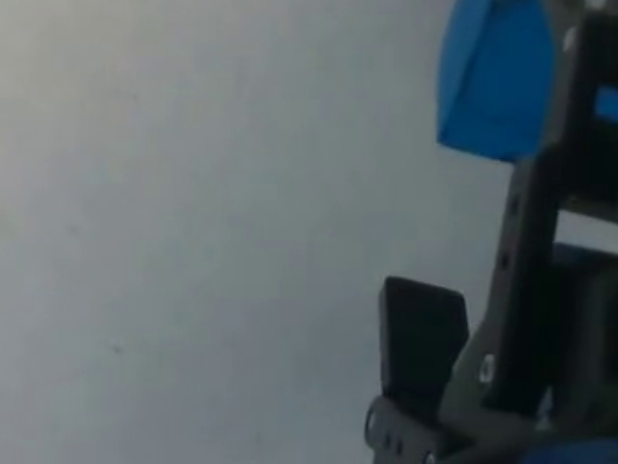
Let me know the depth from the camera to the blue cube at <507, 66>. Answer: About 0.261 m.
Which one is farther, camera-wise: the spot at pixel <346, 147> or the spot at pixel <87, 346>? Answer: The spot at pixel <87, 346>, I'd say.
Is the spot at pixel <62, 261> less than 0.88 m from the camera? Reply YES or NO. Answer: YES
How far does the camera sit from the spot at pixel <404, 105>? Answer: About 0.388 m from the camera.
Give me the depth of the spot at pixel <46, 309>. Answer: About 0.476 m.
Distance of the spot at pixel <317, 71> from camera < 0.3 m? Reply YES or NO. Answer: NO
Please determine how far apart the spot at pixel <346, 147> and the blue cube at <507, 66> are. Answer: Roughly 0.147 m.
